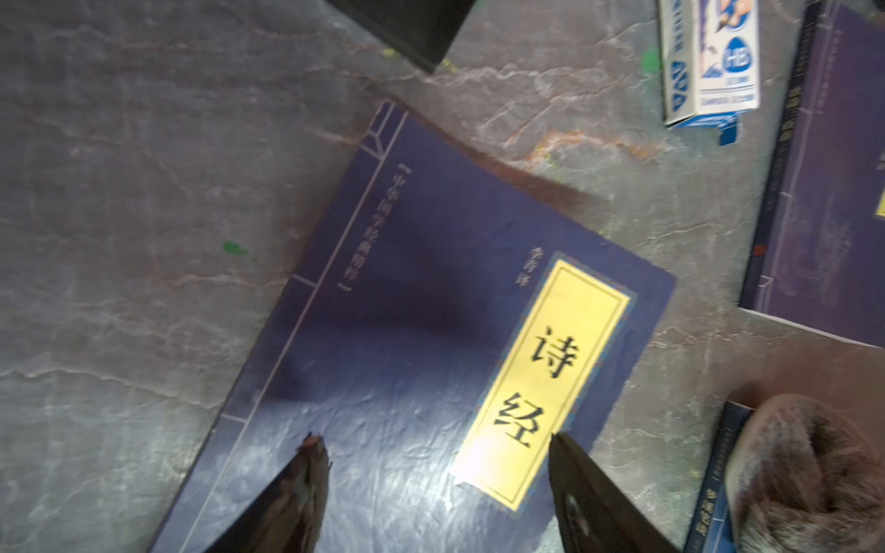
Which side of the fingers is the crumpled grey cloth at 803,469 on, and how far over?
22.8 cm right
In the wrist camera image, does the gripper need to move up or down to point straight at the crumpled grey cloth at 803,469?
down
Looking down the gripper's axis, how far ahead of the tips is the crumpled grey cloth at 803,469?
approximately 5.9 cm
